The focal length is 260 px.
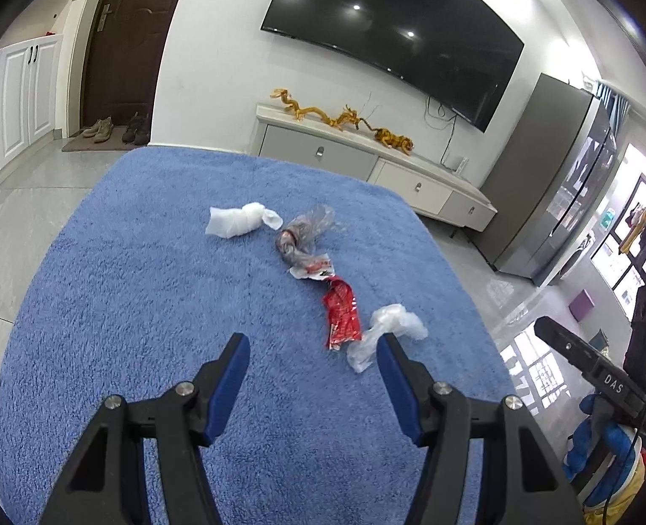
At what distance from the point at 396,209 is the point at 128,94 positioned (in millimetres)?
2106

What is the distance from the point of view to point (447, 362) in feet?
0.857

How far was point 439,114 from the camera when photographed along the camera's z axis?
1385mm

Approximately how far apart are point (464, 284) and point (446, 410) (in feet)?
5.180

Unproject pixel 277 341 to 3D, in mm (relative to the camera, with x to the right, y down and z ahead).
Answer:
(-39, 68, 215)

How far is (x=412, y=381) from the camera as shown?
80 millimetres

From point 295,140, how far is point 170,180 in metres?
0.888

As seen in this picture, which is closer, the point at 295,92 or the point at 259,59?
the point at 259,59

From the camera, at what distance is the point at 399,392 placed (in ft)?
0.269

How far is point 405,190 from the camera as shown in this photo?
1.439 m

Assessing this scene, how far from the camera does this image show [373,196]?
509mm

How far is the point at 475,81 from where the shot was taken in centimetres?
114.3

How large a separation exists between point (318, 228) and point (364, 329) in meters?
0.123

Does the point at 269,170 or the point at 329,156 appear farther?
the point at 329,156

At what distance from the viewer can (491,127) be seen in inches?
58.39

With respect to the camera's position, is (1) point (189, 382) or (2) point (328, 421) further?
(2) point (328, 421)

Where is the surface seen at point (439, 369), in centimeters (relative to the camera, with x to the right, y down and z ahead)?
(13.1, 11.8, 25.1)
